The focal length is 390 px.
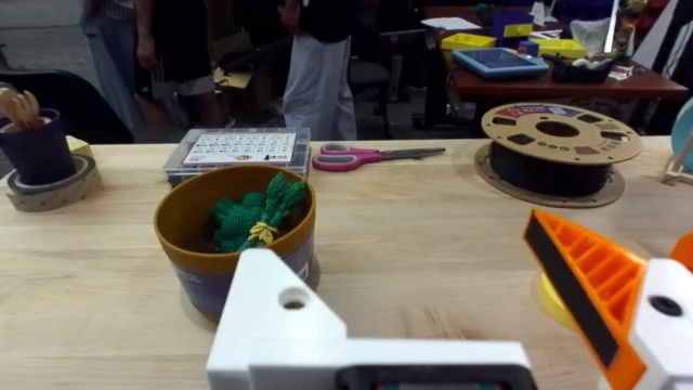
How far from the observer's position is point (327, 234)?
464 millimetres

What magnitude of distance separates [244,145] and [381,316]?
34.4 cm

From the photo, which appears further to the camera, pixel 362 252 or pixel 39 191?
pixel 39 191

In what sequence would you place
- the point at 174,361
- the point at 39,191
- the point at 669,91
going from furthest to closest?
1. the point at 669,91
2. the point at 39,191
3. the point at 174,361

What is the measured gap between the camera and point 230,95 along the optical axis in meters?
2.973

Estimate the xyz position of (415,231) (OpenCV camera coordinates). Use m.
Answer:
(0.085, 0.038, 0.468)

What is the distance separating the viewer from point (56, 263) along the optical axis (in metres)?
0.427

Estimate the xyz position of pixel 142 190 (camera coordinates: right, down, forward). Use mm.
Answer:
(-281, -12, 551)

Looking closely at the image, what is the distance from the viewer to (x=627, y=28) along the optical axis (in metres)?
1.354

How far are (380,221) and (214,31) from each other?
10.785 feet

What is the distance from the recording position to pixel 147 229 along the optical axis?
1.559 ft

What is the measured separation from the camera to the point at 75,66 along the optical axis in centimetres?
307.8

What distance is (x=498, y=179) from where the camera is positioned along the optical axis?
1.823 ft

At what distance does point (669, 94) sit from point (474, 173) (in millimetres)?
1029

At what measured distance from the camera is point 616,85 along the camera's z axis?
1207mm

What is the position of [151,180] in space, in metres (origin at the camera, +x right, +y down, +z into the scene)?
(-0.278, -0.027, 0.570)

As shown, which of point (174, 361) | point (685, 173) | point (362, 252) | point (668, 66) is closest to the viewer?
point (174, 361)

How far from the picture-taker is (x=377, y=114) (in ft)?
10.138

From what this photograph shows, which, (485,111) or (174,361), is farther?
(485,111)

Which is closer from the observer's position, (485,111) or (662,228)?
(662,228)

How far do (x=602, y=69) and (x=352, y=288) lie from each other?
121.8 cm

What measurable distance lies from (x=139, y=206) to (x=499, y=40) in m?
1.528

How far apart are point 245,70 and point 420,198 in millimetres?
2921
